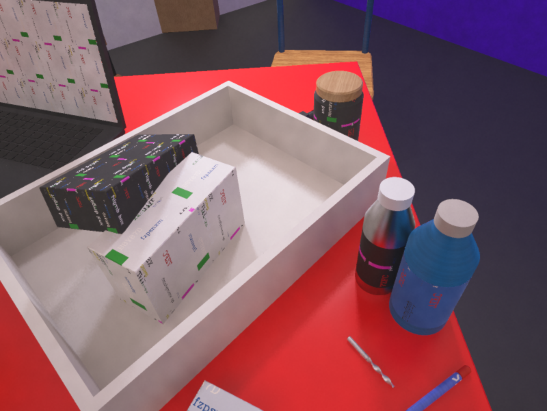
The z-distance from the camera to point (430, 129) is 209.4 centimetres.
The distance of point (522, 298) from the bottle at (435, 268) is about 132.1 centimetres.
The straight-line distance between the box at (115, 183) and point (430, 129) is 203.3 centimetres.
